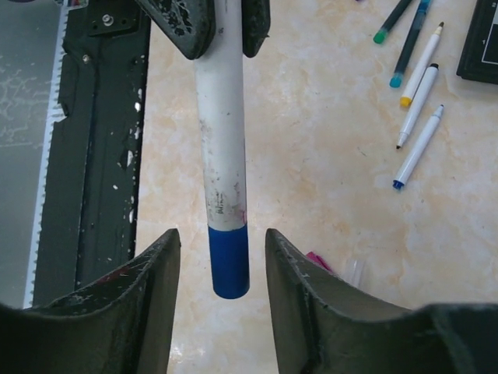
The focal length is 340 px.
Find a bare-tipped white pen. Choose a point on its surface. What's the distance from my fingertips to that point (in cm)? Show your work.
Where the fingertips would meet: pixel (223, 236), depth ≈ 14.9 cm
Bare-tipped white pen: pixel (405, 171), depth ≈ 29.3 cm
Forward = object depth − fingertip depth = 29.3 − 14.9 = 14.4 cm
Right of the fingertips ≈ 15.5 cm
Down from the fingertips ≈ -3.6 cm
Straight-line distance = √(forward² + right² + down²) = √(14.4² + 15.5² + (-3.6)²) = 21.5 cm
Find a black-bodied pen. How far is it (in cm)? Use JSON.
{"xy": [414, 35], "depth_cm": 31.2}
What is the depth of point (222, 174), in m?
0.11
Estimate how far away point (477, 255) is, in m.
0.27
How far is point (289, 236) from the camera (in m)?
0.32
